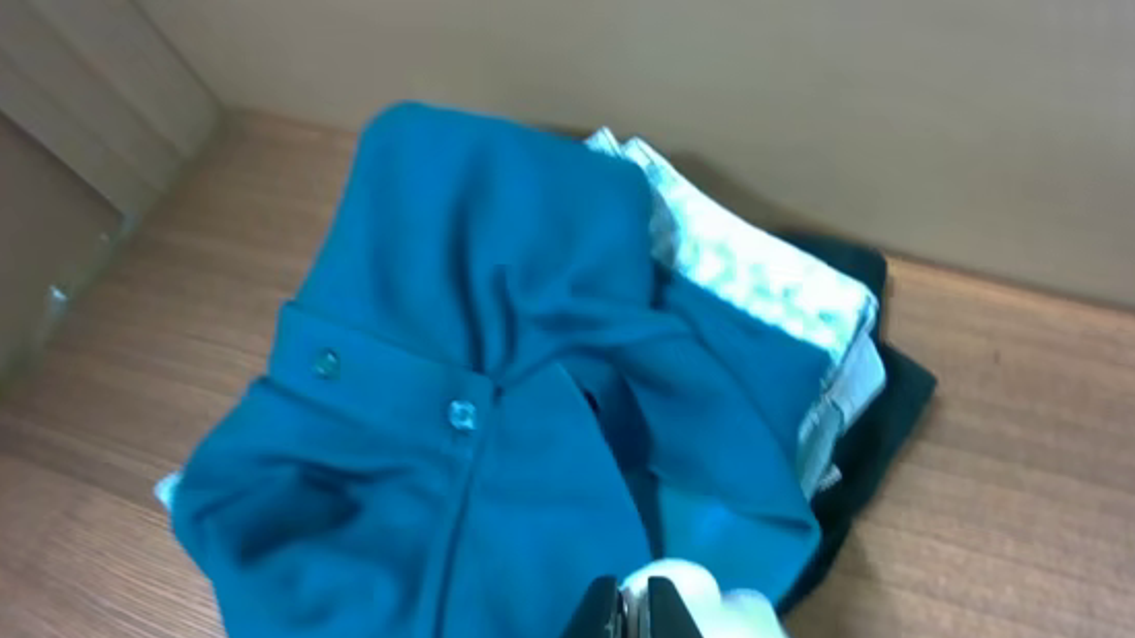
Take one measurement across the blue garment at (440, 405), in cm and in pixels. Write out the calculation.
Physical size ≈ 22.8 cm
Endpoints: (174, 504), (718, 303)
Size in pixels = sqrt((718 - 174)^2 + (504 - 303)^2) = 580 px
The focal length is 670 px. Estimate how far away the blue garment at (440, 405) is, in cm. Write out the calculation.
Depth = focal length * physical size / size in pixels = 670 * 22.8 / 580 = 26.3 cm
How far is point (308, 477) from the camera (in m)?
0.25
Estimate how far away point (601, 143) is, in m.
0.35
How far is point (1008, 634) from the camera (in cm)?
29.1
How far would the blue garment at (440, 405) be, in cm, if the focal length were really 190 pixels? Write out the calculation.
Depth = focal length * physical size / size in pixels = 190 * 22.8 / 580 = 7.5 cm
